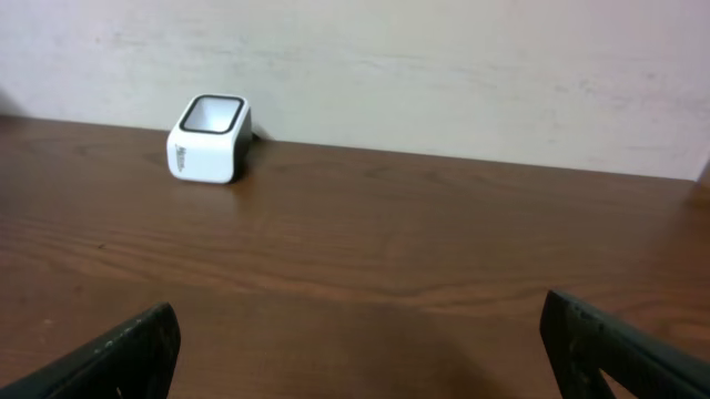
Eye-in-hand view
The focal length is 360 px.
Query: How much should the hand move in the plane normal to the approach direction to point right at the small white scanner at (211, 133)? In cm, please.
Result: 18.5 centimeters to the left, then 4.6 centimeters down
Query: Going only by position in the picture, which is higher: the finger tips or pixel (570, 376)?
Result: the finger tips
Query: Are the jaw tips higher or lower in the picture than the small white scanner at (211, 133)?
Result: lower
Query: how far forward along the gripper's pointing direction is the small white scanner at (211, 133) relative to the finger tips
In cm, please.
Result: roughly 38.5 centimeters
